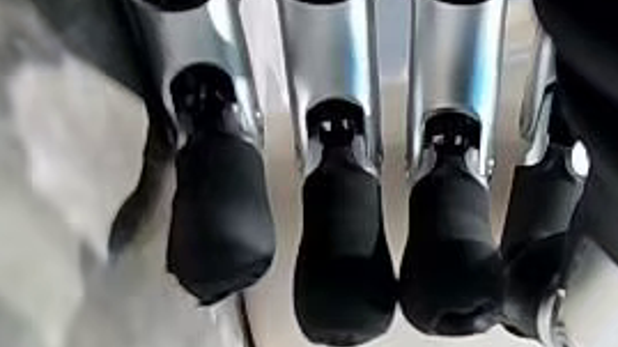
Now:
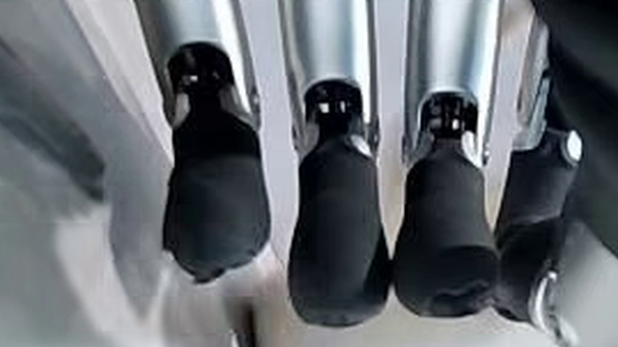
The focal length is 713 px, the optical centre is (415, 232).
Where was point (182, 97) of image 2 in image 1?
moved
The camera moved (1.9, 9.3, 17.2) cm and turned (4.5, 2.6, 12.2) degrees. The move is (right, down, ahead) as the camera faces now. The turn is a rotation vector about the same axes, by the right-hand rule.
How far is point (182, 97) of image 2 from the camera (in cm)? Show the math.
In image 1: it moved, so can't triangulate
Depth ≈ 12.9 cm
